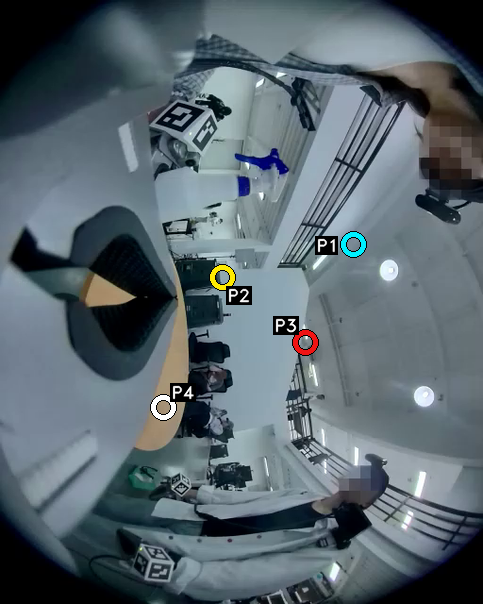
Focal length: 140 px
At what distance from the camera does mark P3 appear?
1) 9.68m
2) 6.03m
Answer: 2
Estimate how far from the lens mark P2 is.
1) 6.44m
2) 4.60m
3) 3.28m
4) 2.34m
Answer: 3
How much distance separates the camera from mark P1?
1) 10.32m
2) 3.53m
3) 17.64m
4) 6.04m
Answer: 2
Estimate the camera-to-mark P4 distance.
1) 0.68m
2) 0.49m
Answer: 2
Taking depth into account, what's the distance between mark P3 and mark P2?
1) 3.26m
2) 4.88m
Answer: 2
